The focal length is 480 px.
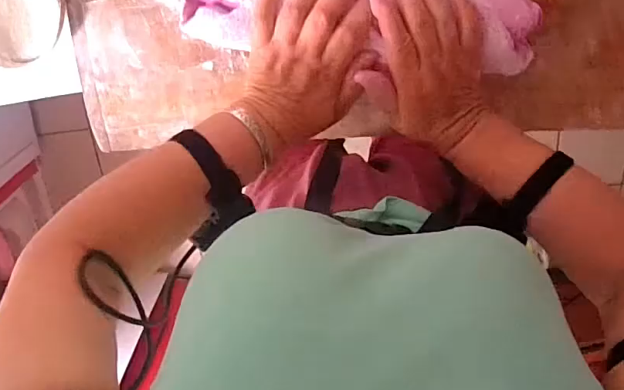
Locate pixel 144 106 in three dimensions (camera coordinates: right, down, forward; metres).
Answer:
(-0.195, -0.102, 0.521)

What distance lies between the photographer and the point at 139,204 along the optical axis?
34.5 centimetres

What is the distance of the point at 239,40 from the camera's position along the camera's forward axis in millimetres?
424

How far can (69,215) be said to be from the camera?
1.032 ft

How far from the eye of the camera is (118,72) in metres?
0.50

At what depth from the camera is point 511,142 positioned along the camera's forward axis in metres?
0.42

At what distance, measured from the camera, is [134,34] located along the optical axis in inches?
19.01

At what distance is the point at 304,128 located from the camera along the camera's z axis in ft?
1.45

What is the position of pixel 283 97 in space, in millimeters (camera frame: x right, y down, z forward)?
(-26, -89, 425)

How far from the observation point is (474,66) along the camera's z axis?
1.351 feet

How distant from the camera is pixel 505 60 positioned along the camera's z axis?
418 mm

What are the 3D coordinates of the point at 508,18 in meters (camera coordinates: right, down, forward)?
(0.186, -0.166, 0.399)
